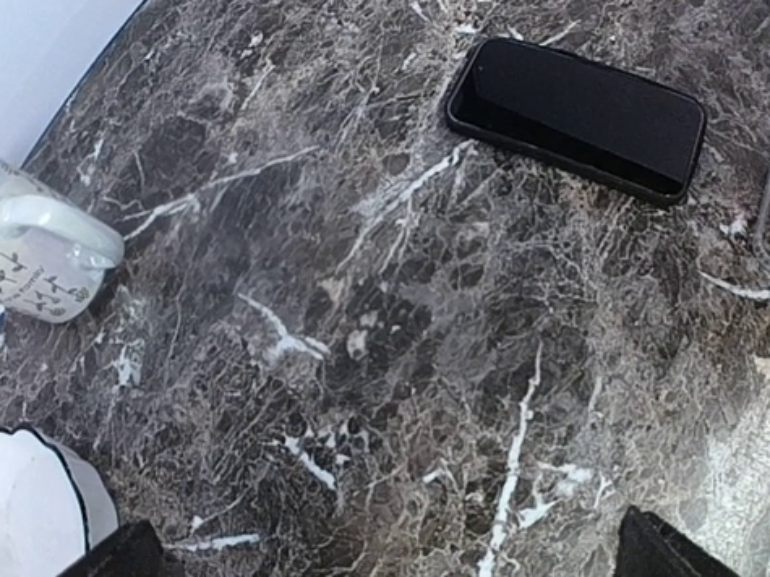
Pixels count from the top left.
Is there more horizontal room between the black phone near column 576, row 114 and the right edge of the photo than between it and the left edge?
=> no
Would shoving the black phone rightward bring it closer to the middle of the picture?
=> no
